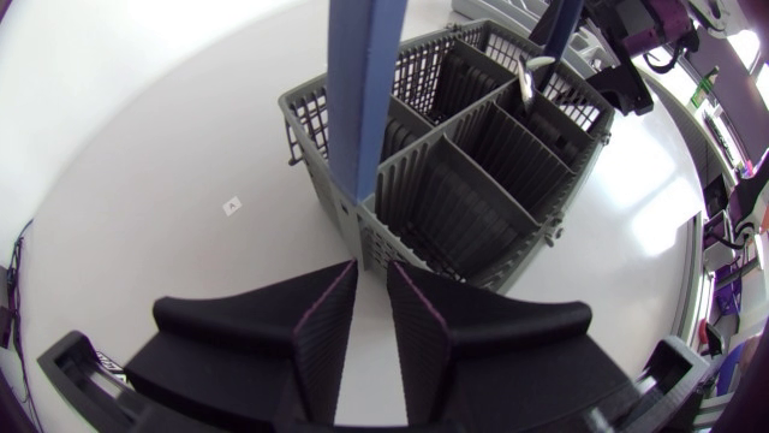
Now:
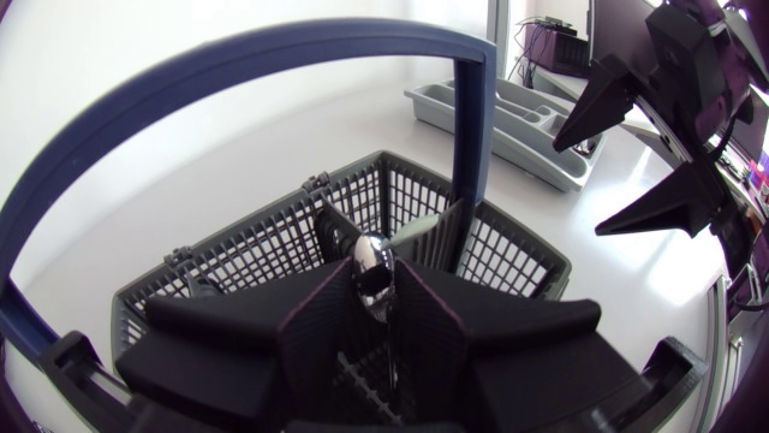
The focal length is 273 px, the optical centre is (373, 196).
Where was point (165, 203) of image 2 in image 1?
[209, 71]
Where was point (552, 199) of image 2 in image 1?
hidden
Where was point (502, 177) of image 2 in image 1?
hidden
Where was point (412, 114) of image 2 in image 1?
[450, 7]
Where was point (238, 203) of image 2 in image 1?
[297, 62]
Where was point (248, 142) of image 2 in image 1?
[290, 16]
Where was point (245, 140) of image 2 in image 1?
[286, 15]
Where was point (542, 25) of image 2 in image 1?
out of view
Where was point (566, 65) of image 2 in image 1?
out of view
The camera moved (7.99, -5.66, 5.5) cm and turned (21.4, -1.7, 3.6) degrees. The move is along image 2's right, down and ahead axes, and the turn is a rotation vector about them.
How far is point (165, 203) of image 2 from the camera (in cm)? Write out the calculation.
In image 1: (209, 71)
Lens distortion: too large to triangulate
Depth ≈ 35.8 cm
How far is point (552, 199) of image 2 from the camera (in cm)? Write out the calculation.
In image 1: hidden, so can't triangulate
Depth ≈ 31.8 cm
